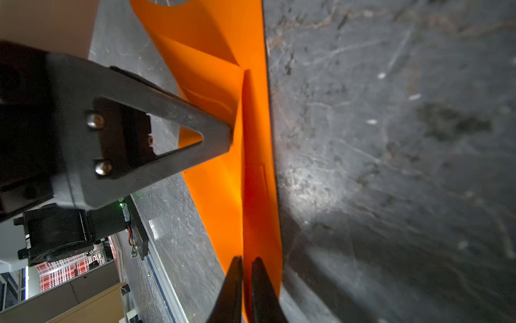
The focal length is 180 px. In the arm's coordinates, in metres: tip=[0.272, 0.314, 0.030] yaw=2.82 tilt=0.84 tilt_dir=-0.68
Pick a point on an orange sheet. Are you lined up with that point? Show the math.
Orange sheet: pixel (219, 47)
Where the gripper would land if it went straight down: (267, 248)
Error right in the image ≈ -0.029 m
Error up in the image ≈ 0.106 m
Image right, in the arm's axes = (cos(yaw), sin(yaw)) = (cos(2.82), sin(2.82)) = (-0.949, 0.316)
Image up, in the arm's axes = (-sin(yaw), cos(yaw)) = (-0.316, -0.949)
Move = error right × image right + error up × image up = -0.029 × (-0.949, 0.316) + 0.106 × (-0.316, -0.949) = (-0.006, -0.110) m
Target = tip + move = (0.272, 0.314) + (-0.006, -0.110) = (0.266, 0.204) m
Length of the move = √((-0.006)² + (-0.110)²) = 0.110 m
Lined up (within 0.02 m)? 0.110 ≥ 0.02, so no
